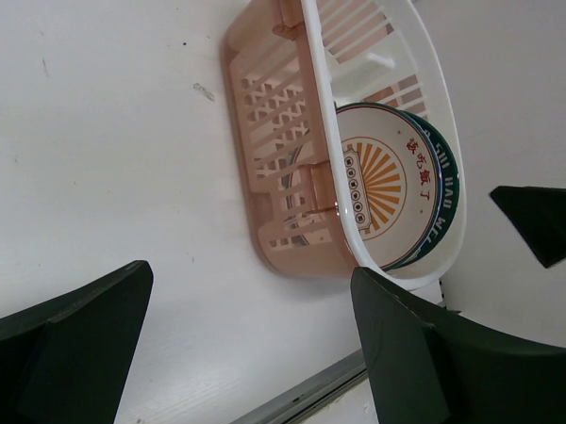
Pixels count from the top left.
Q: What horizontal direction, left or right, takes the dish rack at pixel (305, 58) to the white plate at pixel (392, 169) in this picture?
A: right
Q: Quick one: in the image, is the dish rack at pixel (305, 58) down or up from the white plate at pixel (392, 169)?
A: up
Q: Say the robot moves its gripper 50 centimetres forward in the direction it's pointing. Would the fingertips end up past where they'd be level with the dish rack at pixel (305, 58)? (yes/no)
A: yes
